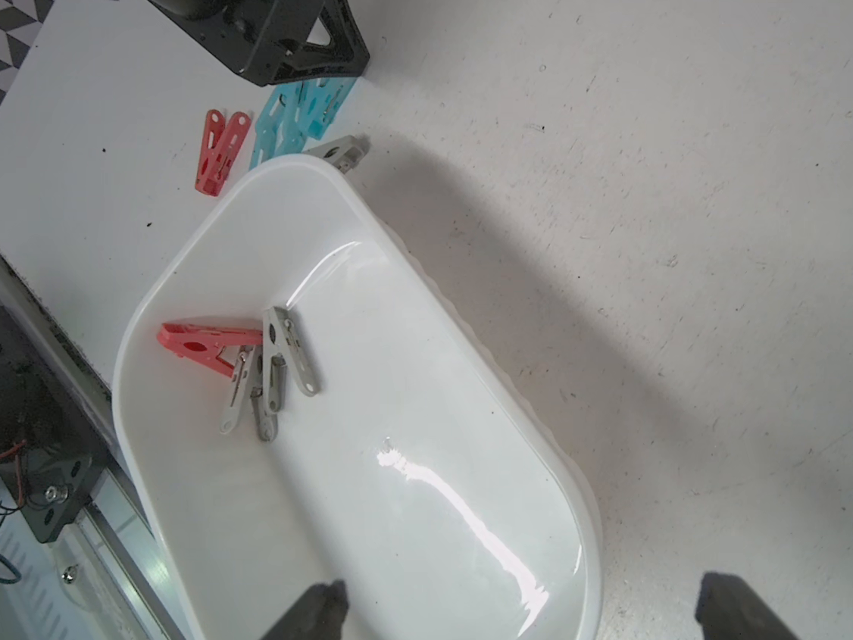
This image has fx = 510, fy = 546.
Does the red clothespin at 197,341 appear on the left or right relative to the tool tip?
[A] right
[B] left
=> B
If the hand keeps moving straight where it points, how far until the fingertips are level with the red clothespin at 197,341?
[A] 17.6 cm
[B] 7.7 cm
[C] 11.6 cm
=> A
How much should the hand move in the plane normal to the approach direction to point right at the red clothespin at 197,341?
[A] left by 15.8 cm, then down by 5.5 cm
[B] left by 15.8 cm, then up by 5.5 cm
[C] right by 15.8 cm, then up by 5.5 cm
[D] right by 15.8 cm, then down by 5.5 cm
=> A
